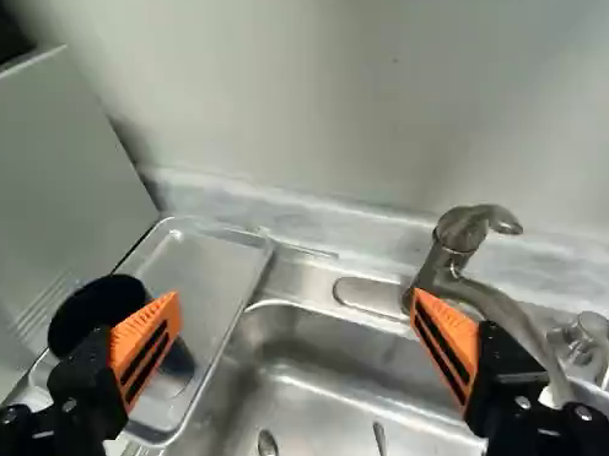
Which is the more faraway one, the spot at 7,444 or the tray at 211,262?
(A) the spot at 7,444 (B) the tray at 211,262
(B) the tray at 211,262

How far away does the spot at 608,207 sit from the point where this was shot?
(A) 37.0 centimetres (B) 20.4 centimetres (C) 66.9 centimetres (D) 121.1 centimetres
(A) 37.0 centimetres

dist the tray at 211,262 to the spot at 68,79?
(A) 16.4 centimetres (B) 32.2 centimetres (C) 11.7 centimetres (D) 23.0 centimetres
(B) 32.2 centimetres

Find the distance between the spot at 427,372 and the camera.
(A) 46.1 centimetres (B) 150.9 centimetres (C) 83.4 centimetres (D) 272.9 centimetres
(A) 46.1 centimetres

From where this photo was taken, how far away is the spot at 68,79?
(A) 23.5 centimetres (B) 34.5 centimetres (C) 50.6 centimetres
(B) 34.5 centimetres

